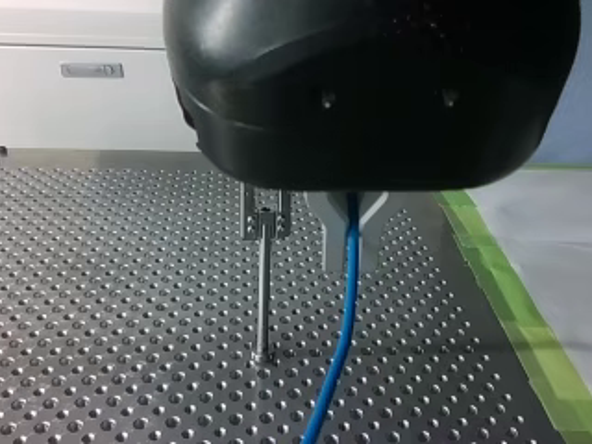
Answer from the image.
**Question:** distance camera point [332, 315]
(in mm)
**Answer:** That's 464 millimeters.

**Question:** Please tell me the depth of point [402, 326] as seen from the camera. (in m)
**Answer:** I'd say 0.455 meters.

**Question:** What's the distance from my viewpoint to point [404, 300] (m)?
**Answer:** 0.486 meters, roughly.

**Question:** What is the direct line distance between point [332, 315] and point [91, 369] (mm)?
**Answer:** My estimate is 188 millimeters.

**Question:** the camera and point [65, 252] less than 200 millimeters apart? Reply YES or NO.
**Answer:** NO

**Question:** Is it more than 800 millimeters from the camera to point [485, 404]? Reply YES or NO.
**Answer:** NO

